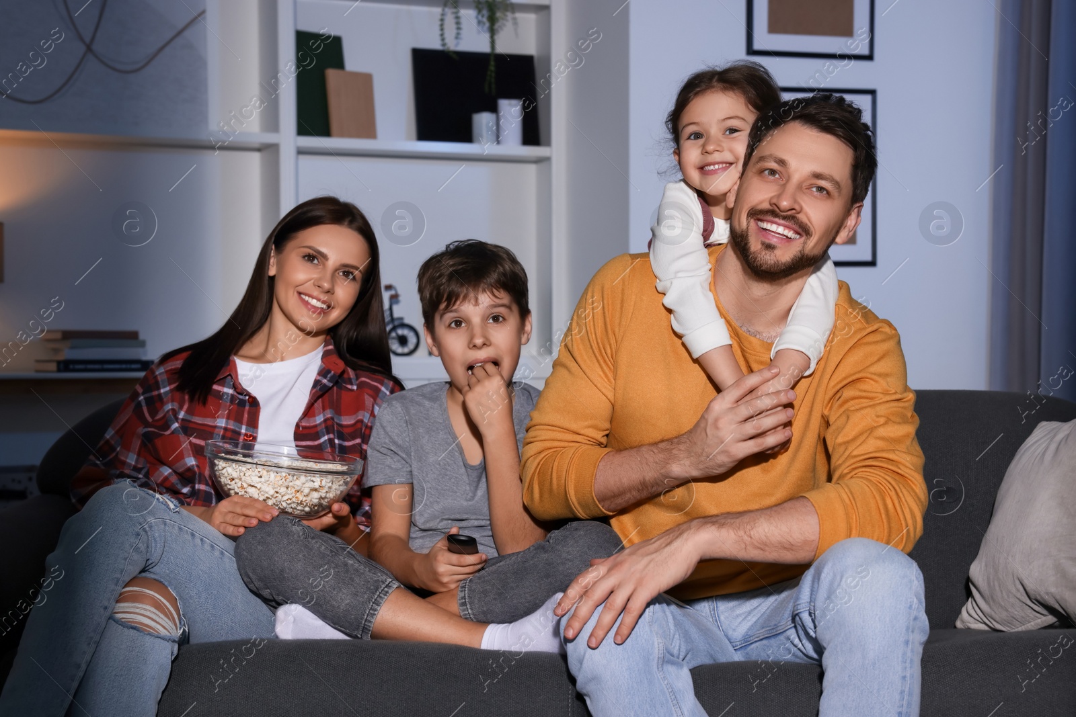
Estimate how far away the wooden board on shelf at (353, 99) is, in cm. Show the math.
Edge pixels: (348, 70), (353, 137)
Physical span ≈ 22.9 cm
Span in pixels = √((353 - 348)² + (137 - 70)²) = 67 px
Focal length ≈ 930 px
Depth = focal length × physical span / span in pixels = 930 × 22.9 / 67 = 317.9 cm
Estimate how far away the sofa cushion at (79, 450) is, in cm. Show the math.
Edge pixels: (120, 399), (64, 497)
Physical span ≈ 23.5 cm
Span in pixels = √((120 - 64)² + (497 - 399)²) = 113 px
Depth = focal length × physical span / span in pixels = 930 × 23.5 / 113 = 193.4 cm
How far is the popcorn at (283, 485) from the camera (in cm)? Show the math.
Edge pixels: (211, 473), (348, 489)
Physical span ≈ 23.0 cm
Span in pixels = √((348 - 211)² + (489 - 473)²) = 138 px
Depth = focal length × physical span / span in pixels = 930 × 23.0 / 138 = 155.0 cm
